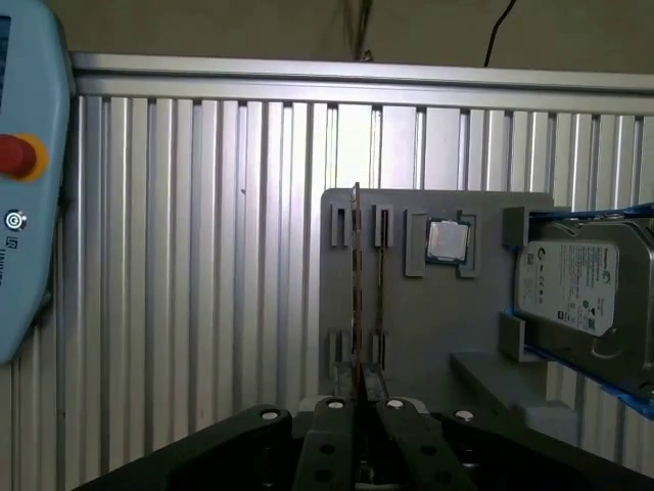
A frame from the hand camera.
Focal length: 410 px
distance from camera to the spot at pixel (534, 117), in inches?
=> 14.0
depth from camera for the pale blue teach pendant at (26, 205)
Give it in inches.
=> 12.3
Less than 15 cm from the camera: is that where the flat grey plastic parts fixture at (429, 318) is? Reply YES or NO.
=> NO
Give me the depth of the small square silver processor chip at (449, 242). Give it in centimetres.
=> 34.2
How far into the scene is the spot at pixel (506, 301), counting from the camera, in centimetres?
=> 35.7
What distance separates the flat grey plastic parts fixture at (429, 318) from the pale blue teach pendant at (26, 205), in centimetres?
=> 34.3
